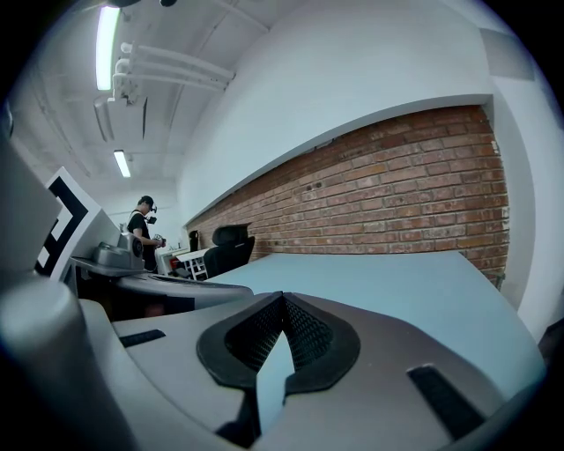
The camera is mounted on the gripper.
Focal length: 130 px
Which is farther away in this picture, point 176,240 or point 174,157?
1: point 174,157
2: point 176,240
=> 2
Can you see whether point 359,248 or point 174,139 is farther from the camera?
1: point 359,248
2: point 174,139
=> 2
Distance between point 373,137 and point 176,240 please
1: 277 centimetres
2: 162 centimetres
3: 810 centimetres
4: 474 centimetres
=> 4
